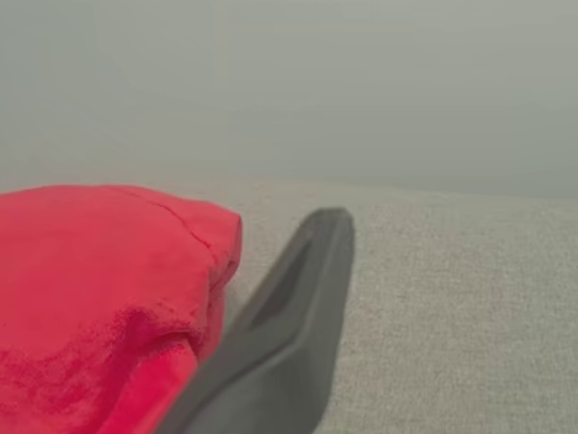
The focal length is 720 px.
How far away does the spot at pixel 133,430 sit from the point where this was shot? Approximately 25.1 cm.
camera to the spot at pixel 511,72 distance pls Approximately 66.6 cm.
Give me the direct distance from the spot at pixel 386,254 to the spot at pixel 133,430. Approximately 16.7 cm.
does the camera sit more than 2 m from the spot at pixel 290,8 No.
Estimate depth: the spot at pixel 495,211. Approximately 41.6 cm.
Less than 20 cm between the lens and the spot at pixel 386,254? No.
